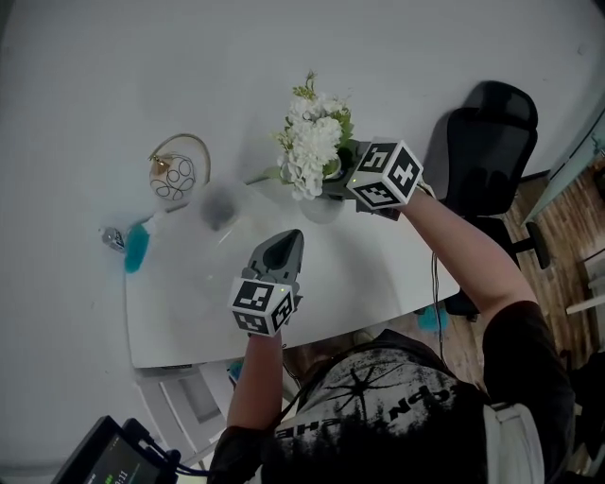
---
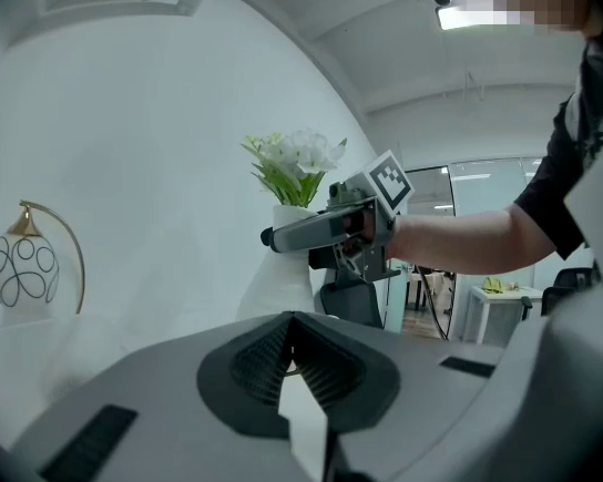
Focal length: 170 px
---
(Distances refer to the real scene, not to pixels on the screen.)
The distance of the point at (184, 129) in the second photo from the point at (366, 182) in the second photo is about 49.3 cm.
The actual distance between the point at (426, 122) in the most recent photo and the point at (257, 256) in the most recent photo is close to 311.2 cm.
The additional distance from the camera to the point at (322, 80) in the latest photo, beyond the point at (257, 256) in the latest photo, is 39.0 cm.
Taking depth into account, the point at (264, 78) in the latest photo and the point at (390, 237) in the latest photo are 85.1 cm apart.
